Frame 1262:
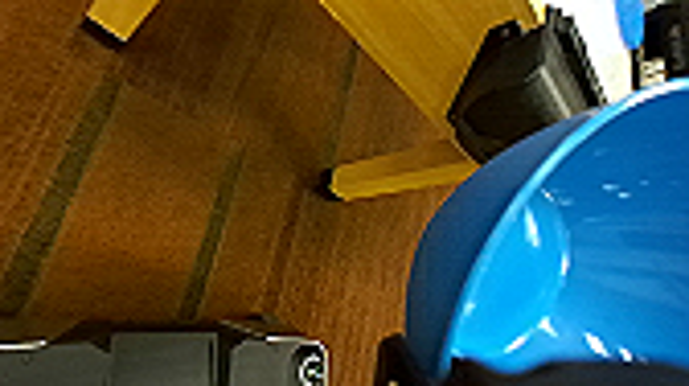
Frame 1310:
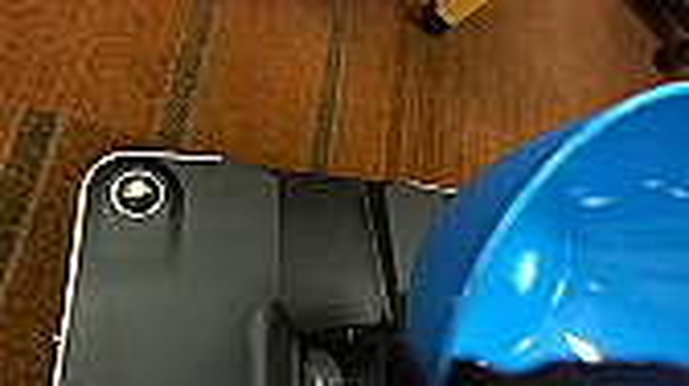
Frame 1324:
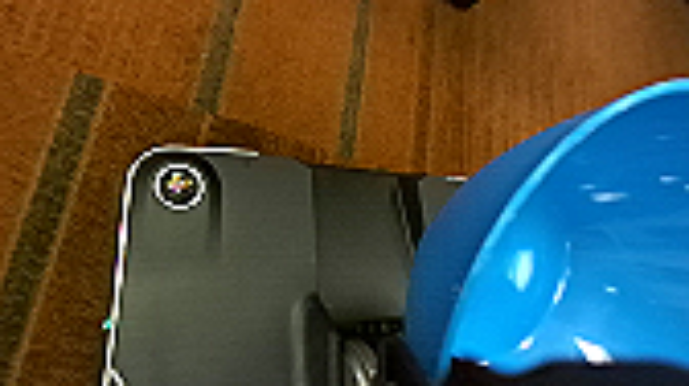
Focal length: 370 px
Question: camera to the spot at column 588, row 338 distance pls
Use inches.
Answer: About 6.9 inches.

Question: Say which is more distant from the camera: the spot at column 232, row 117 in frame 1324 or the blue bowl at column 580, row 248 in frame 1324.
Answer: The spot at column 232, row 117 in frame 1324.

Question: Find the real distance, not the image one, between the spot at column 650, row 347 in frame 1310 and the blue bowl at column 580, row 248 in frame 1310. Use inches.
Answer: About 1.9 inches.

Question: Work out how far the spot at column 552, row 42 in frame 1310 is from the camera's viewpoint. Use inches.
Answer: About 60.7 inches.

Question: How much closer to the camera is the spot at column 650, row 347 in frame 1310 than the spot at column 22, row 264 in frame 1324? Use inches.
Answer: 16.6 inches.

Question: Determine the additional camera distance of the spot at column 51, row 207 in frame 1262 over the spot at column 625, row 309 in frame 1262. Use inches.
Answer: About 21.1 inches.

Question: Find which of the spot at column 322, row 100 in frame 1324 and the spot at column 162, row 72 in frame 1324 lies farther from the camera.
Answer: The spot at column 322, row 100 in frame 1324.

